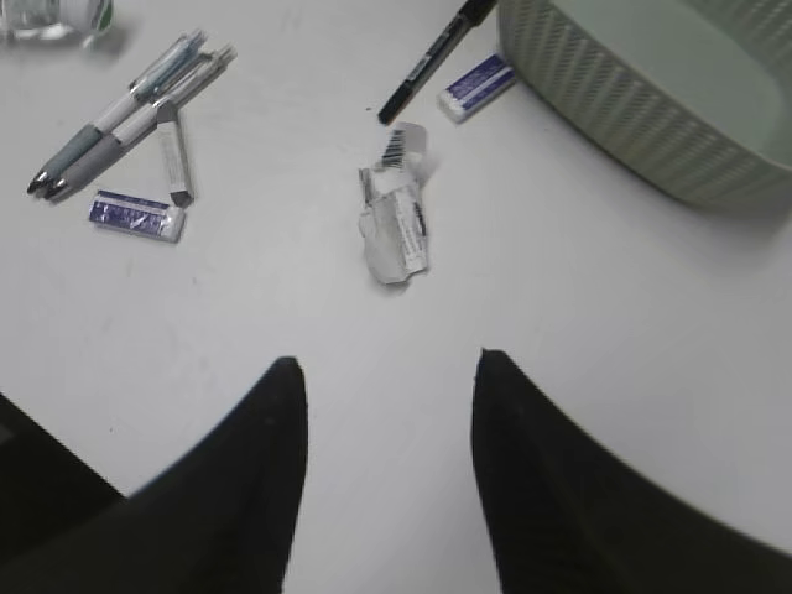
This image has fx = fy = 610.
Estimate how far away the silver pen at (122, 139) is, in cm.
36.8
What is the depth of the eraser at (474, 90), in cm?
39.6
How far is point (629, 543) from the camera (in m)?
0.06
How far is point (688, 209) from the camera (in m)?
0.37
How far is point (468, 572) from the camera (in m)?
0.32
